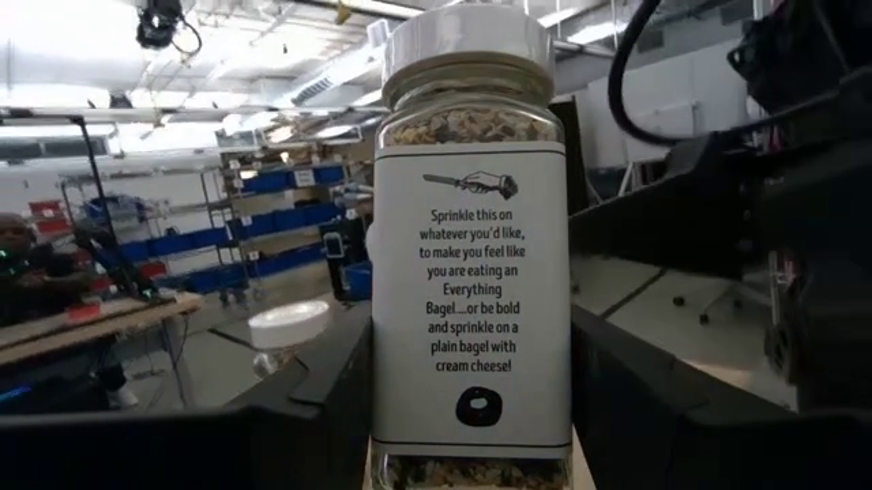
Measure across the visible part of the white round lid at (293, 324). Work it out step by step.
Physical size ≈ 4.2 cm
Edge pixels: (251, 335), (329, 315)
Size in the image = √((329 − 251)² + (335 − 315)²) = 81 px
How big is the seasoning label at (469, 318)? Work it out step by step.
Physical size ≈ 6.3 cm
Edge pixels: (466, 145), (473, 456)
Size in the image = √((473 − 466)² + (456 − 145)²) = 311 px
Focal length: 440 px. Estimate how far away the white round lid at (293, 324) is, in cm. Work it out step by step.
Depth = focal length × physical size ÷ size in the image = 440 × 4.2 ÷ 81 = 22.8 cm
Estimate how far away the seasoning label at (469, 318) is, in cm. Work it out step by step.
Depth = focal length × physical size ÷ size in the image = 440 × 6.3 ÷ 311 = 8.9 cm
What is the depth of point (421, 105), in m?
0.097
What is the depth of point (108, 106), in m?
4.309
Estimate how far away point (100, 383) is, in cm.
168.2
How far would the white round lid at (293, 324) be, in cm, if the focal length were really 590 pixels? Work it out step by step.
Depth = focal length × physical size ÷ size in the image = 590 × 4.2 ÷ 81 = 30.6 cm
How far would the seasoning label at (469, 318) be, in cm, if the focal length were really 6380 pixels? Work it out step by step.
Depth = focal length × physical size ÷ size in the image = 6380 × 6.3 ÷ 311 = 129.2 cm
